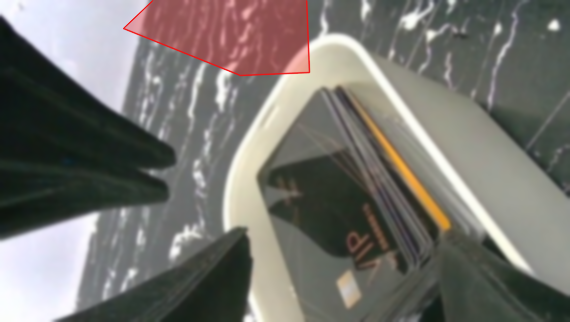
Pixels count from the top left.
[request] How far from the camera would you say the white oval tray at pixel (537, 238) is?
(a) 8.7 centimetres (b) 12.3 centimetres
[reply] b
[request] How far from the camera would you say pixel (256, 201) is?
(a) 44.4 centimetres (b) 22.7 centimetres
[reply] b
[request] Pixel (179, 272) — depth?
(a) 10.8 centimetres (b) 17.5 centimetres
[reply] a
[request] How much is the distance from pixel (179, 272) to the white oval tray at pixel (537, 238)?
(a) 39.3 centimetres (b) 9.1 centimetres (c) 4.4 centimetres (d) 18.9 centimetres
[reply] b
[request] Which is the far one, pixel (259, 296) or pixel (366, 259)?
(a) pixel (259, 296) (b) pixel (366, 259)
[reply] a
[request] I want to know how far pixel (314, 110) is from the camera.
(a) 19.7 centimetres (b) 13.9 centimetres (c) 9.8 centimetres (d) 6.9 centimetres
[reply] a
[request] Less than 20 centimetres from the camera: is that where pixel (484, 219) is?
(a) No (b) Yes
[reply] b
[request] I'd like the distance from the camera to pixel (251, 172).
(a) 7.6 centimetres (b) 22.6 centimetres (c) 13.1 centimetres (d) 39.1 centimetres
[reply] b
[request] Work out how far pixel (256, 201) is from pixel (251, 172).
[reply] 1.4 centimetres.
